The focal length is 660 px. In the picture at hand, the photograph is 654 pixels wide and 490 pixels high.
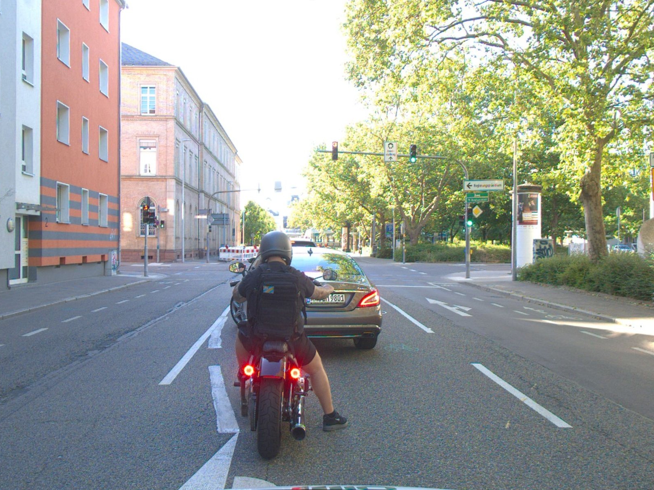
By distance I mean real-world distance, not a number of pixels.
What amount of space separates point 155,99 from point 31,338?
1559 inches

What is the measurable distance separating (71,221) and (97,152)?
14.2 ft

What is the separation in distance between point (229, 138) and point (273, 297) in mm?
76428

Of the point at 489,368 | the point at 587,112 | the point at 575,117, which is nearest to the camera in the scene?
the point at 489,368

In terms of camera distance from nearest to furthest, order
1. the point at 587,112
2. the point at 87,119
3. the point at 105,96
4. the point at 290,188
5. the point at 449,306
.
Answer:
the point at 449,306 < the point at 587,112 < the point at 87,119 < the point at 105,96 < the point at 290,188

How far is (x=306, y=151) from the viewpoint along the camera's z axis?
74.9 meters

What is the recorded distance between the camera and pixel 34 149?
21051 millimetres

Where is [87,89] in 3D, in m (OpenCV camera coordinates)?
(-9.58, -5.92, 26.07)

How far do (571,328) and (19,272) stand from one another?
54.5 ft

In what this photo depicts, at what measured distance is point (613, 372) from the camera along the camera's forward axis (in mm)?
8348

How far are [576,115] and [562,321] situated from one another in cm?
900

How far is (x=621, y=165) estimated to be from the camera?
27.3m

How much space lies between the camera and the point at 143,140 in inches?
1882

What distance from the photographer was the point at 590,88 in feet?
58.9

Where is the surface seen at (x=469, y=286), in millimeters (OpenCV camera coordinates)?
(5493, 1519, 25712)

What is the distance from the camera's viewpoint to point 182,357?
29.3 feet

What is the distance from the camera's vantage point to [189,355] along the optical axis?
910 cm

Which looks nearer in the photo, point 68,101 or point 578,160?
point 578,160

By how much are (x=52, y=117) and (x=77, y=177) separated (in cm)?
313

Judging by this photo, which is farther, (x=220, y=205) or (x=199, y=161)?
(x=220, y=205)

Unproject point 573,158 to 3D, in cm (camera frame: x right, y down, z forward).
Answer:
(826, -277, 2233)

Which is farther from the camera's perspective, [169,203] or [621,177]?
[169,203]

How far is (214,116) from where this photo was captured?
6514 centimetres
